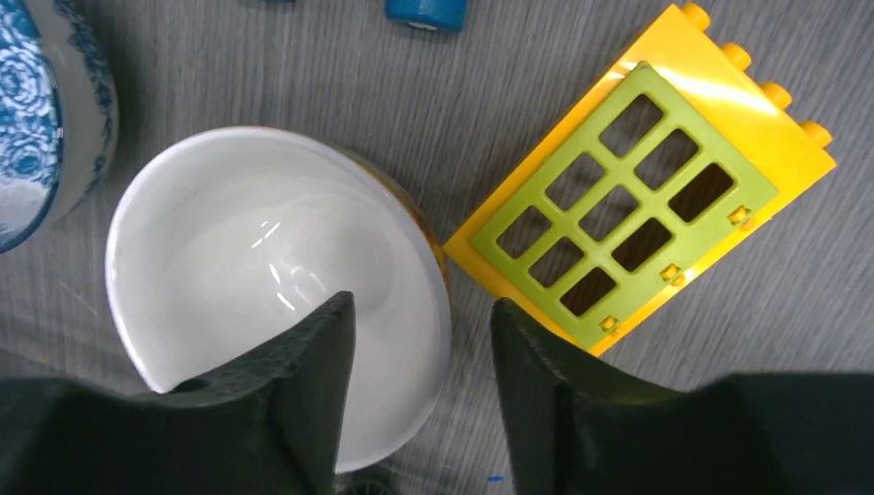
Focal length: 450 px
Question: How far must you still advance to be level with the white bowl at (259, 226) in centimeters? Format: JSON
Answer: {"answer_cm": 3.3}

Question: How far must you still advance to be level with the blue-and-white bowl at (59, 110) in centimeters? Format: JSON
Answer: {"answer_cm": 3.9}

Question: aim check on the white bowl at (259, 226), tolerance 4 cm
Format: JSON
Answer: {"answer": false}

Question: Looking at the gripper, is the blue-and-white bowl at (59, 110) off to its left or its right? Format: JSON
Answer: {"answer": "left"}

